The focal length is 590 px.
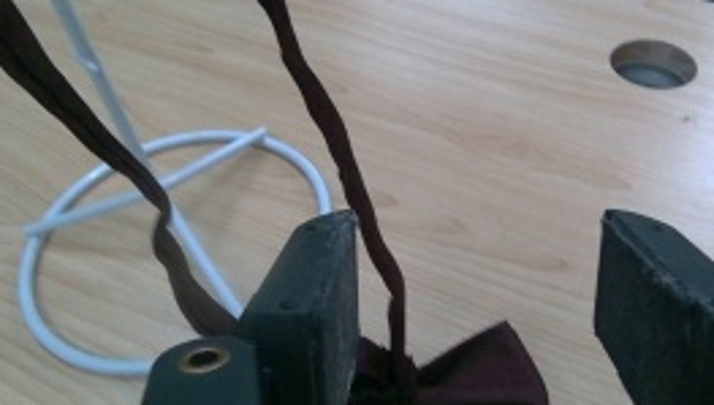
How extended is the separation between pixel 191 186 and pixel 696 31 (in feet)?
1.02

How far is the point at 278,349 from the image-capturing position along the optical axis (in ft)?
0.24

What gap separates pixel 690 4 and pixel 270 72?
275 mm

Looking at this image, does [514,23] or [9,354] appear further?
[514,23]

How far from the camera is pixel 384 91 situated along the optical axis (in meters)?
0.34

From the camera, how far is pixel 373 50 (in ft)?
1.21

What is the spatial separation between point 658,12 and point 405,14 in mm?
164

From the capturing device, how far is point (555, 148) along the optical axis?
0.961 feet

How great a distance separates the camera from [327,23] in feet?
1.30

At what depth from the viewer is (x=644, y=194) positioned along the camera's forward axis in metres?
0.27

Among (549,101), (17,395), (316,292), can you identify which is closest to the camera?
(316,292)

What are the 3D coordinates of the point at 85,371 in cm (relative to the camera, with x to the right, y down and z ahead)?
(-10.4, 6.6, 24.1)

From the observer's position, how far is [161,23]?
0.41 meters

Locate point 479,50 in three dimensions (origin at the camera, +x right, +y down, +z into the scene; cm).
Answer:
(7.5, -9.3, 35.7)

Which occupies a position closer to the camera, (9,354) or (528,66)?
(9,354)

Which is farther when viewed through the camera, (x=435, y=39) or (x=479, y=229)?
(x=435, y=39)

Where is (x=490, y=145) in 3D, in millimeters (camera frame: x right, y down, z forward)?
(69, -29, 299)

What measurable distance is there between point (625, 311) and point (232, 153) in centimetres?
23.8

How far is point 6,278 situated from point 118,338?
67mm

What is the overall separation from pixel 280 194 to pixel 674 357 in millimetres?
237

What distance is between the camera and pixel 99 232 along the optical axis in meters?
0.29

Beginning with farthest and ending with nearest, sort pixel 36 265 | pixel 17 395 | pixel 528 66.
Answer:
pixel 528 66 → pixel 36 265 → pixel 17 395

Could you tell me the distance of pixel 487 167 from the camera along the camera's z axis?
28.9 centimetres
